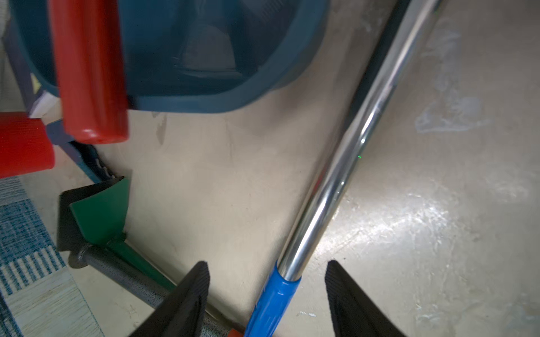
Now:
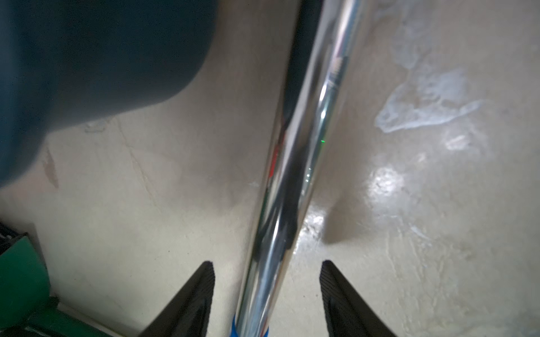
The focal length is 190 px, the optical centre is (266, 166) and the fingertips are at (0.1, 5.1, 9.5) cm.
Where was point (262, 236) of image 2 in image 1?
[308, 208]
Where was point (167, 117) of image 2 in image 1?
[262, 104]
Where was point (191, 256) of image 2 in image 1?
[249, 211]
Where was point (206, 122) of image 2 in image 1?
[289, 110]
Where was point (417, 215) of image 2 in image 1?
[437, 198]
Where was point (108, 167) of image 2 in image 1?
[206, 134]
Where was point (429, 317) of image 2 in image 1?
[439, 291]
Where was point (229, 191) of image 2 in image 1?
[293, 163]
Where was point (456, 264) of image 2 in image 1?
[465, 244]
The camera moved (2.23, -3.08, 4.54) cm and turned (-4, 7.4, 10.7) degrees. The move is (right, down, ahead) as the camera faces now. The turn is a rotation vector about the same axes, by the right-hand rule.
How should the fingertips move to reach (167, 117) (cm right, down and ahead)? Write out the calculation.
Match in image 1: (262, 104)
Lens distortion: small
Corrected for the turn = (262, 104) rotated by (4, -7.4, -10.7) degrees = (224, 92)
Parallax in x = 224 - 167 = 57 px
Pixels from centre = 224 - 266 = -42 px
Depth = (focal length × move right - pixels from centre × move ahead) / parallax = (190 × 2.23 - (-42) × 4.54) / 57 = (423.7 - (-190.68)) / 57 = 614.38 / 57 = 10.8 cm
Right of the camera ≈ -5.7 cm
Down from the camera ≈ -2.6 cm
Offset = (right, down, depth) - fingertips = (-5.7, -2.6, 10.8) - (0.1, 5.1, 9.5) = (-5.8, -7.7, 1.3) cm
Between the fingers? no
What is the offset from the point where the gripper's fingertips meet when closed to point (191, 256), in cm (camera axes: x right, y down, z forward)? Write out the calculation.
Match in image 1: (249, 211)
Lens distortion: small
Corrected for the turn = (249, 211) rotated by (4, -7.4, -10.7) degrees = (232, 203)
Parallax in y = 203 - 256 = -53 px
Pixels from centre = 203 - 166 = 37 px
Depth = (focal length × move down - pixels from centre × move ahead) / parallax = (190 × (-3.08) - 37 × 4.54) / (-53) = (-585.2 - 167.98) / (-53) = -753.18 / (-53) = 14.2 cm
Right of the camera ≈ -5.6 cm
Down from the camera ≈ 6.3 cm
Offset = (right, down, depth) - fingertips = (-5.6, 6.3, 14.2) - (0.1, 5.1, 9.5) = (-5.7, 1.2, 4.7) cm
Between the fingers? no
